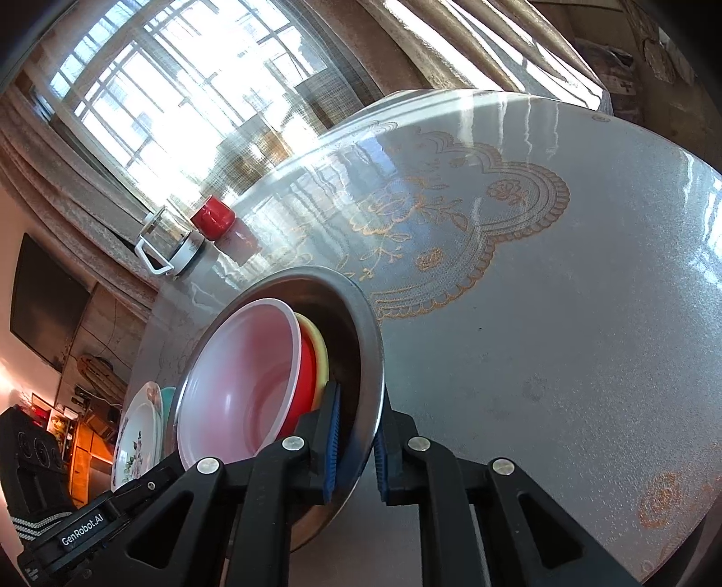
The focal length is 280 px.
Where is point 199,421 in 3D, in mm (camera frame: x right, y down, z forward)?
(-102, 71, 153)

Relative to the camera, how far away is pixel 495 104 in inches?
11.57

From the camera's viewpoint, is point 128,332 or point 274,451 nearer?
point 274,451

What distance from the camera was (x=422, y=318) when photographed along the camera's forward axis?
0.561ft

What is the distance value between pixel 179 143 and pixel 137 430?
3.546 ft

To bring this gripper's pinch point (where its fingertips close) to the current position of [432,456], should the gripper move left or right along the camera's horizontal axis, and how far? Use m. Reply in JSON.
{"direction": "right", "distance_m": 0.021}

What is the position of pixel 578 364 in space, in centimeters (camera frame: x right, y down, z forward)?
(11.1, 2.5, 10.3)

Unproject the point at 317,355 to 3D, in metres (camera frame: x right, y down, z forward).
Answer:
(-0.017, 0.018, 0.121)

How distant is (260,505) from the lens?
50 mm

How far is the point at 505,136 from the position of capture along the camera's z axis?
0.768ft

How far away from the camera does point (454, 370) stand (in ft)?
0.462

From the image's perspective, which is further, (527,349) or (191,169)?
(191,169)

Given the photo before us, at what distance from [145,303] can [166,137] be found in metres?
0.782

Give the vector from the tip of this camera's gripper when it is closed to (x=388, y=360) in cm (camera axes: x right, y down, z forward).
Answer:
(2.0, -0.9, 3.8)

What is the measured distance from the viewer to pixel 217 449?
146mm

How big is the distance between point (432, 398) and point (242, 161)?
112.3 centimetres

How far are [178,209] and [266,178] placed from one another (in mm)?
527

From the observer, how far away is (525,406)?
0.109 meters

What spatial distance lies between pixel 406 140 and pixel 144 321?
1.435 m

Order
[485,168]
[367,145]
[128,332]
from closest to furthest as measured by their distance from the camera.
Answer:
[485,168]
[367,145]
[128,332]

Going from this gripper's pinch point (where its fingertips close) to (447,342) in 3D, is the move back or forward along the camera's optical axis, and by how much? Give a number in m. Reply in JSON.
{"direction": "forward", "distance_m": 0.023}

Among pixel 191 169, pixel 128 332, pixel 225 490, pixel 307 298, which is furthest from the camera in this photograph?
pixel 128 332

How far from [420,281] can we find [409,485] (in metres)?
0.145

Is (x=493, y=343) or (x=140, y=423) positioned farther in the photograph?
(x=140, y=423)

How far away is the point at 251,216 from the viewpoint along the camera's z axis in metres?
0.527

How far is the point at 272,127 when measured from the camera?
0.828 meters

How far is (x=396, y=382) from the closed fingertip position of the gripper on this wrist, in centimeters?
3.6
